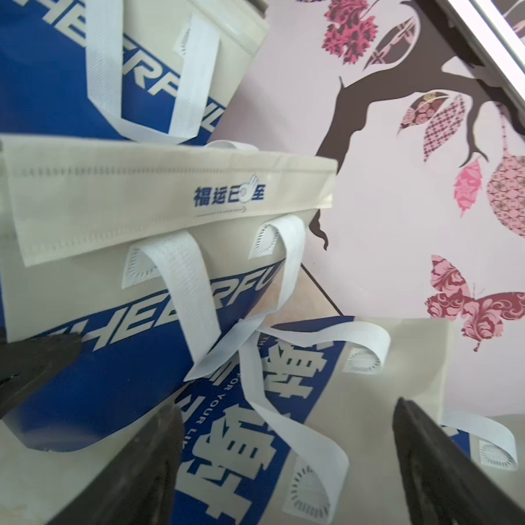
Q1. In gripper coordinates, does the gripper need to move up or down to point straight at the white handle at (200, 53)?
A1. up

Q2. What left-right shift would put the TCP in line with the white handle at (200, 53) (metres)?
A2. 0.078 metres to the left

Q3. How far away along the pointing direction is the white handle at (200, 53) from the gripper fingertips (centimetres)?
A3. 23.7 centimetres

